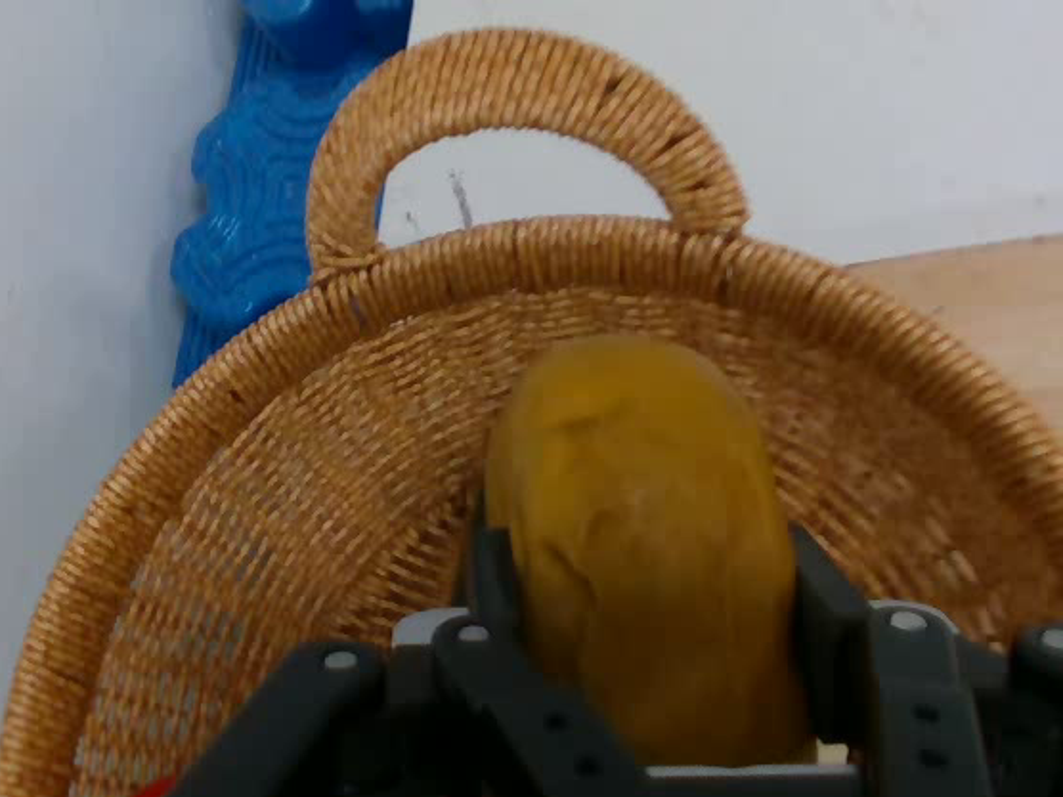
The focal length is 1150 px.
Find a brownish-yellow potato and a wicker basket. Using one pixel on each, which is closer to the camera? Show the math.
Brownish-yellow potato: pixel (628, 467), depth ≈ 17.1 cm
Wicker basket: pixel (287, 507), depth ≈ 33.2 cm
Depths: 17.1 < 33.2
Closer to the camera: brownish-yellow potato
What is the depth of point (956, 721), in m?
0.116
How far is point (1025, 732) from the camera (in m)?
0.142
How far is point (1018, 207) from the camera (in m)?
0.318
